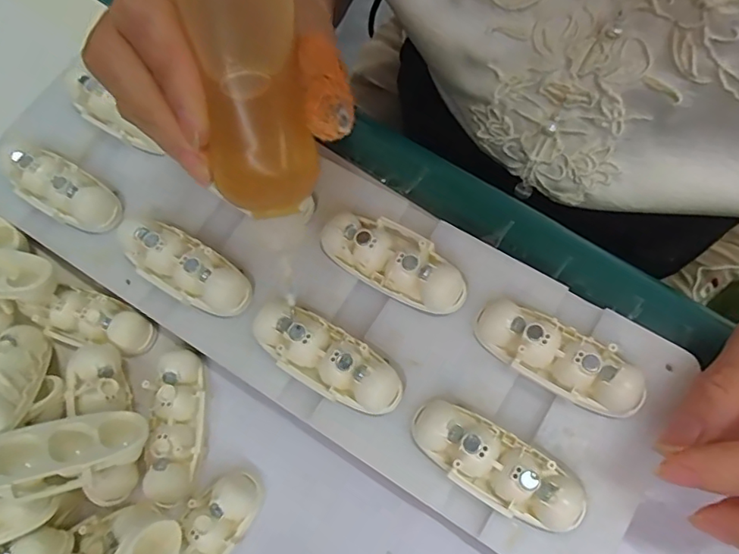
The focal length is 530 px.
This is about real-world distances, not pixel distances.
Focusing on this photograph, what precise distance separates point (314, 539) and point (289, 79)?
16.9 cm

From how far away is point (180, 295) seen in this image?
21.4 cm

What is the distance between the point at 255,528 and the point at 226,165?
0.140 m

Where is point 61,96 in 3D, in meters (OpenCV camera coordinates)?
(-0.150, -0.087, 0.266)

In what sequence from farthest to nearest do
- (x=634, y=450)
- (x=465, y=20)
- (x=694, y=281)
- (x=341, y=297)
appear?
(x=694, y=281), (x=465, y=20), (x=341, y=297), (x=634, y=450)

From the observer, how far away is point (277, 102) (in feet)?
0.540

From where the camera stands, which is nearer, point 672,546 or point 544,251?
point 672,546

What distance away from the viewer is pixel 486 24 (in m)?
0.245

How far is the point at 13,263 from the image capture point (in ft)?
0.746

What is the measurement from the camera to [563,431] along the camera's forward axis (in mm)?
188

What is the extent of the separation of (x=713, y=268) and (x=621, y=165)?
0.639 feet

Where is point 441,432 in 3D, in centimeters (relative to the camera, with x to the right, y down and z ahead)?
(2.5, 5.4, 18.0)

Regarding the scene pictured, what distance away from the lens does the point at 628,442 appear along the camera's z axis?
18.5cm

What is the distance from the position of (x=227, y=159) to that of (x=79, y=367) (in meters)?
0.113

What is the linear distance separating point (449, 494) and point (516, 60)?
0.632 feet

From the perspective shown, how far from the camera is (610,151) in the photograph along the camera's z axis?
0.266 meters

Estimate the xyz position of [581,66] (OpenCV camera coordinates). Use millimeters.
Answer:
(96, -95, 246)

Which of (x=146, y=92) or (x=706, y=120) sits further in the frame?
(x=706, y=120)

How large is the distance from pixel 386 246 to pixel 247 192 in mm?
62

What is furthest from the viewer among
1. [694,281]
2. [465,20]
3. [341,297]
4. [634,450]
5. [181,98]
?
[694,281]

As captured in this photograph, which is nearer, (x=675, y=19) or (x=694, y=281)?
(x=675, y=19)

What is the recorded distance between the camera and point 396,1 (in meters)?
0.258

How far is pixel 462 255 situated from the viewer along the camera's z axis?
21.6 cm
